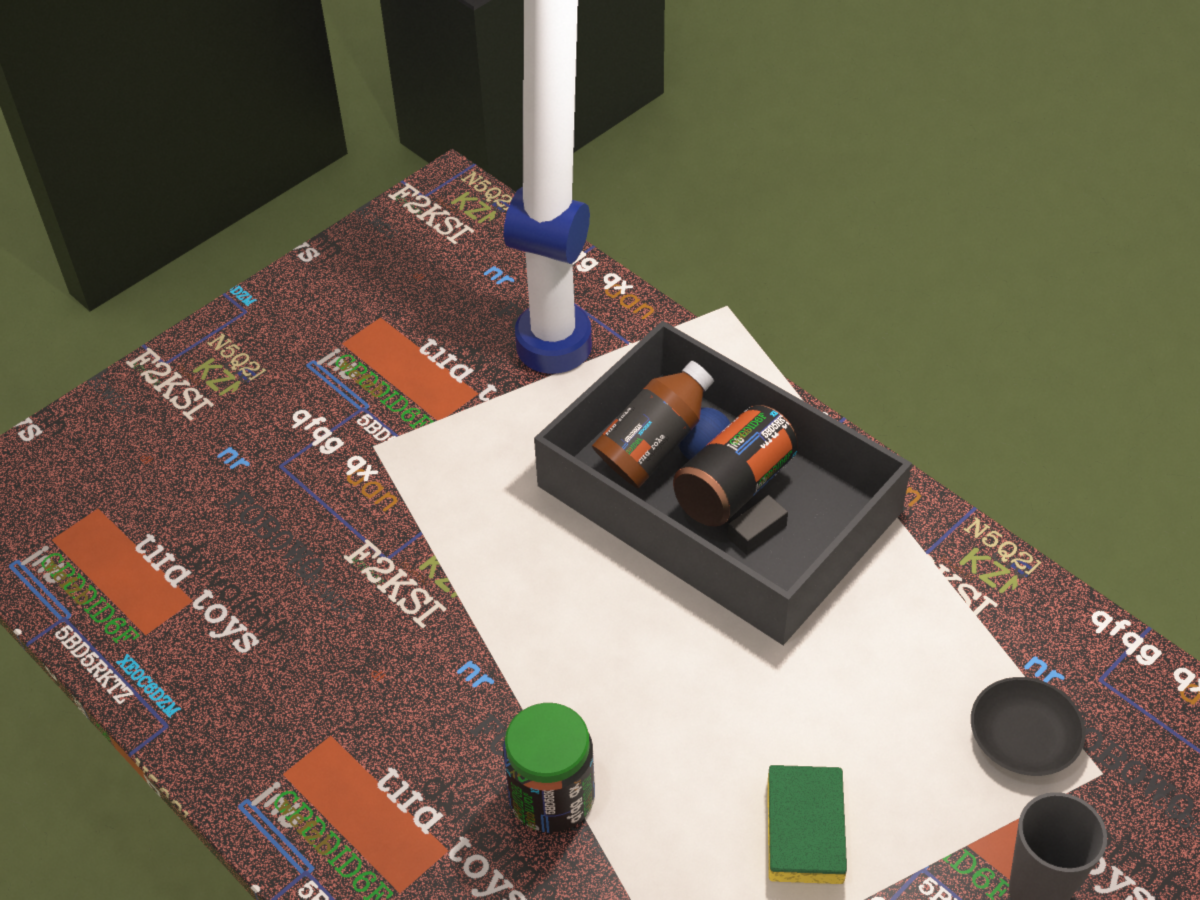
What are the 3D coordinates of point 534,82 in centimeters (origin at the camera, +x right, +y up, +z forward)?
(-6.0, 33.4, 153.5)

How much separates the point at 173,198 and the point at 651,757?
186.4 centimetres

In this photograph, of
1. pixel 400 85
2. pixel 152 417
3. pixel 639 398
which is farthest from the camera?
pixel 400 85

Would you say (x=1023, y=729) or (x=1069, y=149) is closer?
(x=1023, y=729)

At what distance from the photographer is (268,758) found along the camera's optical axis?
1.493 meters

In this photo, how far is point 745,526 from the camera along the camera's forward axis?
1.612 m

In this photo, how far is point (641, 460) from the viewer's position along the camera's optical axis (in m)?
1.608

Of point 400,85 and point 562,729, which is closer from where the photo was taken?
point 562,729

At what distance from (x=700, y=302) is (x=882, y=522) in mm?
1429

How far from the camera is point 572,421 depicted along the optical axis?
1659mm

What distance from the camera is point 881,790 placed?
146.1 centimetres

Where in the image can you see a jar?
(549, 767)

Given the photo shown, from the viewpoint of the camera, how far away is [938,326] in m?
2.954

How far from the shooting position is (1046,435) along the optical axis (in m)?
2.792

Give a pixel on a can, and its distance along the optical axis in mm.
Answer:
(735, 465), 1580 mm

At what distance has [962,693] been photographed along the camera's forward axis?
4.991ft

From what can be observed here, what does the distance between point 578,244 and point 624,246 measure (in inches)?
56.77

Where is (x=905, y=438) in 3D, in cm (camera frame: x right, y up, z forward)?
(50.5, 1.9, 279.4)

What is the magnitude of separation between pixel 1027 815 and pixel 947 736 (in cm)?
16.2
